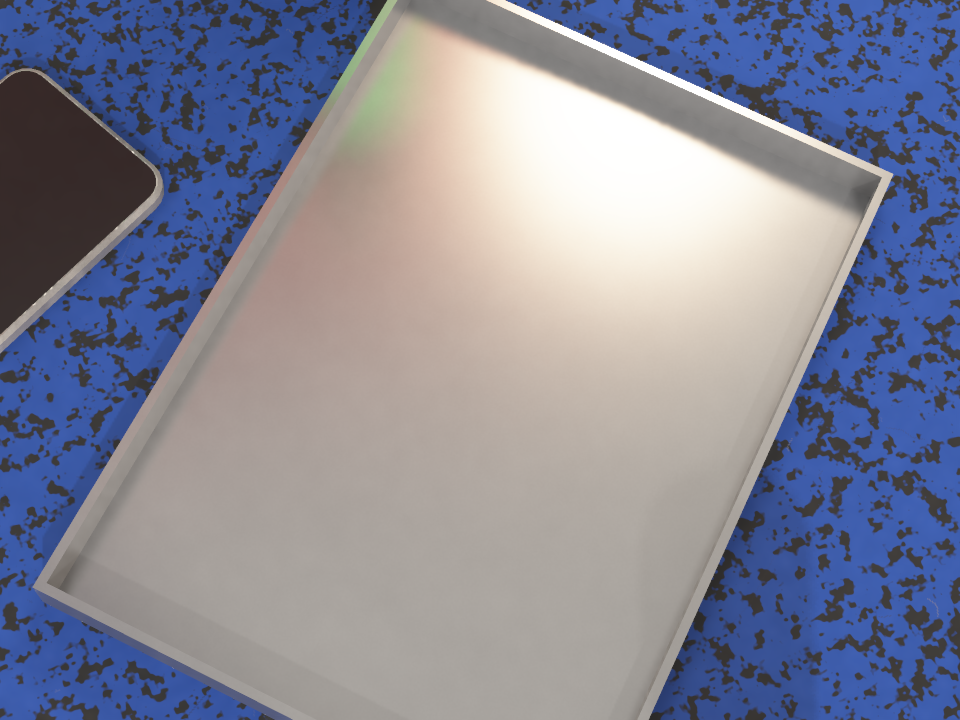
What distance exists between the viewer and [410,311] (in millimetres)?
597

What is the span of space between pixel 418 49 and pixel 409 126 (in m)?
0.032

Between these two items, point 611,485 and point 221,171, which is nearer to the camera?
point 611,485

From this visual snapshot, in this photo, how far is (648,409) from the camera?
1.932 ft

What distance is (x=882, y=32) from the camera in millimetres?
652

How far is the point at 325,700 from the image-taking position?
547mm

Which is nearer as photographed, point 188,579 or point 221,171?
point 188,579

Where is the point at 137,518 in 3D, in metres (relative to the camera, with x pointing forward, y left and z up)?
(0.565, 0.110, -0.051)

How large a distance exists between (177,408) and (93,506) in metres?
0.047

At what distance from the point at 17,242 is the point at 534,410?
0.183 m

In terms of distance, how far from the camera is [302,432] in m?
0.579

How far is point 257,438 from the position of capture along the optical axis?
57.7cm

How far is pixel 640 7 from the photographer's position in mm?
651

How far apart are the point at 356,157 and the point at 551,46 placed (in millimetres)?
82

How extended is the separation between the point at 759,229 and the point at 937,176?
0.071 metres

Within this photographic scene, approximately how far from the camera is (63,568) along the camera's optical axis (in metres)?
0.550

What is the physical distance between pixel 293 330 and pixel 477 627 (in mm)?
119

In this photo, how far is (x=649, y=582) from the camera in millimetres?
567

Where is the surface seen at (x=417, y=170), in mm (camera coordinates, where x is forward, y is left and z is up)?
(617, 22, 67)

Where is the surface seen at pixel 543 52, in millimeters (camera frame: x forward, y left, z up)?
(638, -23, 112)
